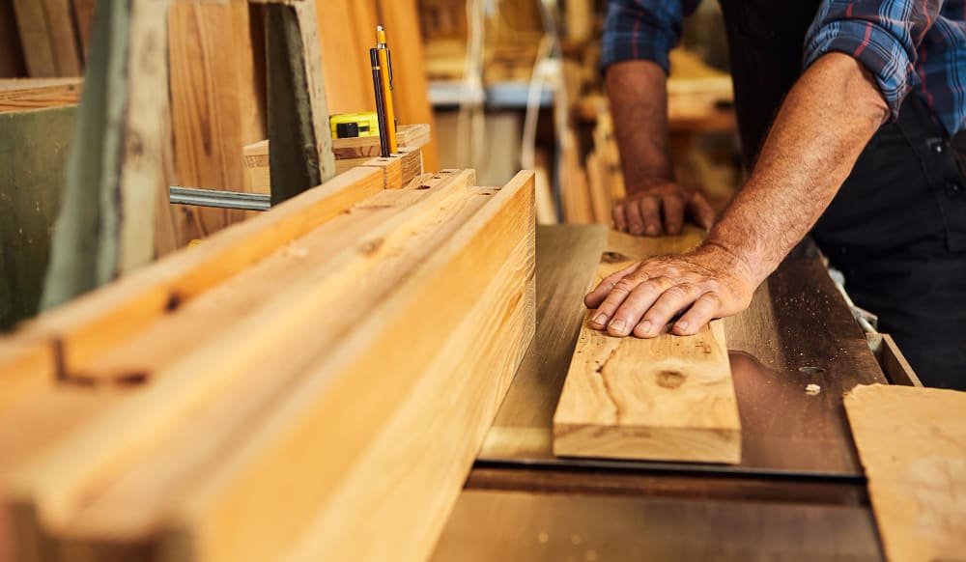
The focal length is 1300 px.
1. How wide does the yellow pencil at (x=386, y=87) measure? Use meters.
0.01 m.
2. Looking at this photo, what's the depth of the metal rod at (x=219, y=198)?
[A] 2.17 m [B] 1.32 m [C] 3.57 m
[B] 1.32 m
